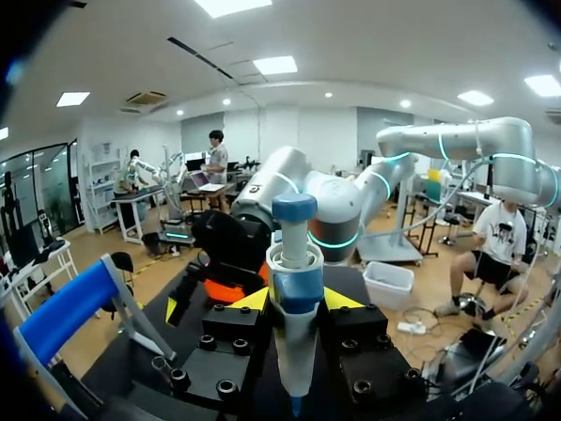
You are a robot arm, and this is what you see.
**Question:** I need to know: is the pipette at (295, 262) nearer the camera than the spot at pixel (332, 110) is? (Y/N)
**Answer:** Y

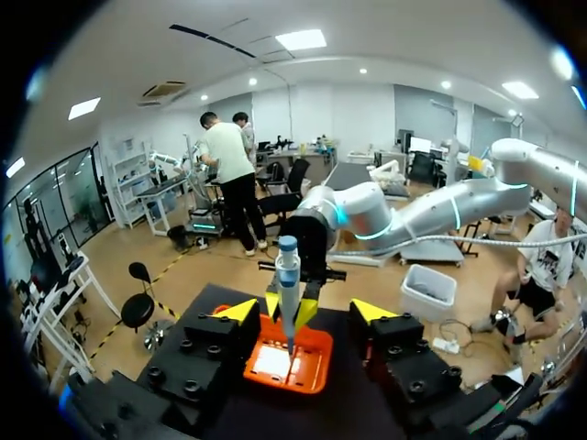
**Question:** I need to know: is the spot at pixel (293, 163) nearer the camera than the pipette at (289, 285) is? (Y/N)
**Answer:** N

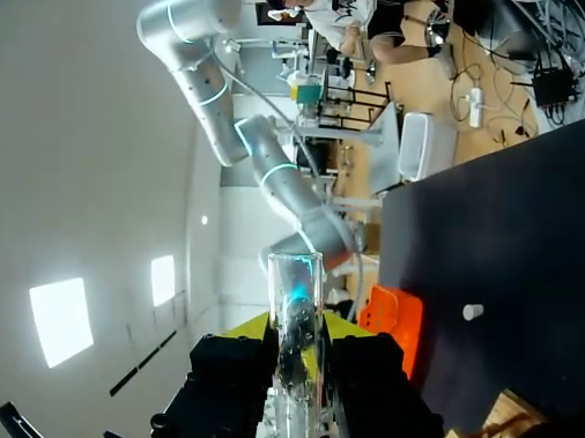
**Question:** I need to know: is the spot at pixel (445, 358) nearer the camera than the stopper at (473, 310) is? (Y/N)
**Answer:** N

